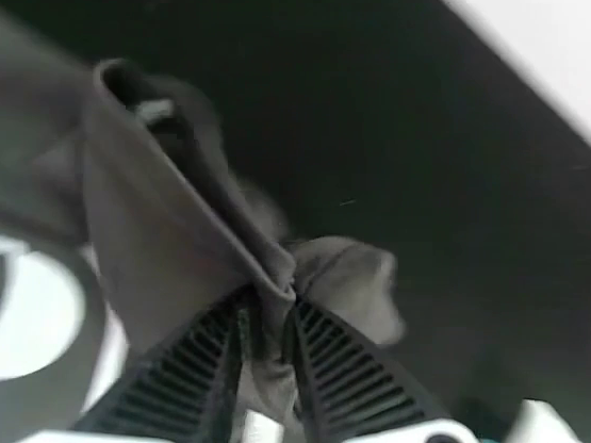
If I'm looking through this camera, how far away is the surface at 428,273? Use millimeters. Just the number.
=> 218
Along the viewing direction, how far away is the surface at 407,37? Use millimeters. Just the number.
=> 240
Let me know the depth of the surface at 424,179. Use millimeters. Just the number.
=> 228
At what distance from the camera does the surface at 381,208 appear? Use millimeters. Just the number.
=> 218
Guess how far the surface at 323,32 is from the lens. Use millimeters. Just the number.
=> 227
